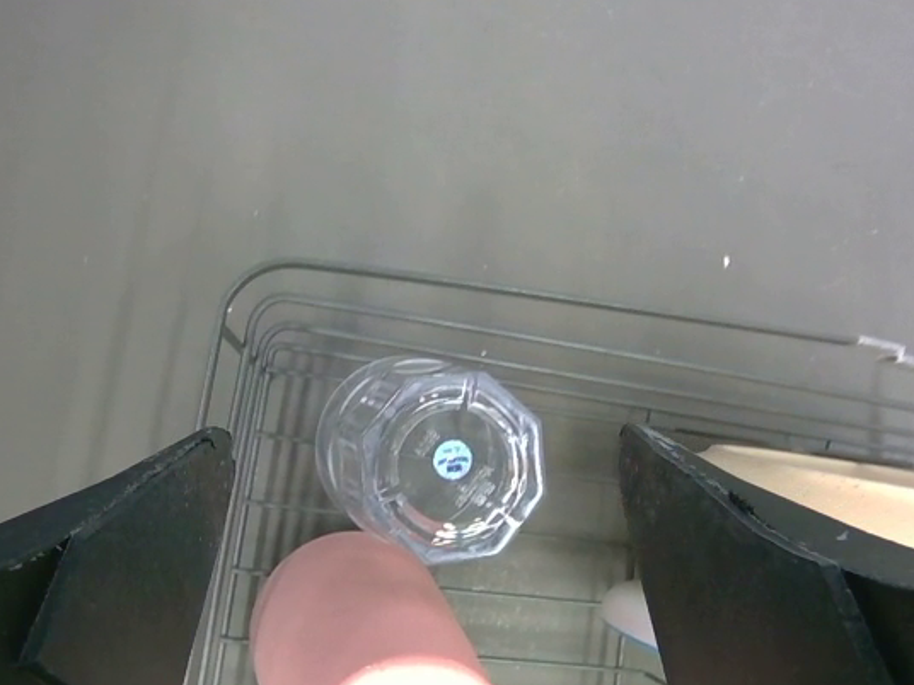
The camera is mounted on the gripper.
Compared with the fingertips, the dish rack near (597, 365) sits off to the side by 9 cm to the right.
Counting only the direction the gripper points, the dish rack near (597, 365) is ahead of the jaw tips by 15 cm.
